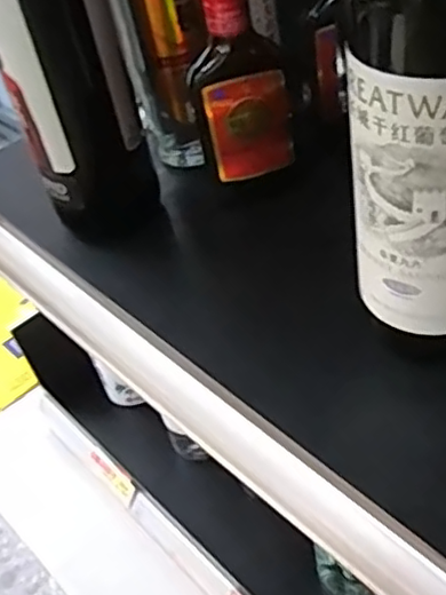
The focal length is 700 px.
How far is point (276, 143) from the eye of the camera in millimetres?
464

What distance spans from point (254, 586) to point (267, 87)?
1.504 ft

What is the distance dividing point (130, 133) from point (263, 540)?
400mm

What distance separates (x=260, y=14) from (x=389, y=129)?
0.931 ft

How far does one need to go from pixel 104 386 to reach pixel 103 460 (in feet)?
0.26

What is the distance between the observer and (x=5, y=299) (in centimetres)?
89.4

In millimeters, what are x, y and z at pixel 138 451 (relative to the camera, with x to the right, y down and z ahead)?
(-82, 158, 742)

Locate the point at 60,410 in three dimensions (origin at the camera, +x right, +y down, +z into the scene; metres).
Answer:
(-0.164, 0.116, 0.754)

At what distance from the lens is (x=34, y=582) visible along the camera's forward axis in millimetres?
1563

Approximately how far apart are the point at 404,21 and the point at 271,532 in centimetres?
51.1

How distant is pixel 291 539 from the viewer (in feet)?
2.08

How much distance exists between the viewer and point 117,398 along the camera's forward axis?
75.0 centimetres

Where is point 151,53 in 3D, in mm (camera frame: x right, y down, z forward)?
(-46, -166, 478)

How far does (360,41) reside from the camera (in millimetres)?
263

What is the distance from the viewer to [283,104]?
17.65 inches

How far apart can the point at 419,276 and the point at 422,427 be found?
10.5cm

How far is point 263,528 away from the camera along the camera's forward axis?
25.85 inches

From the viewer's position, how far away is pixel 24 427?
0.77m
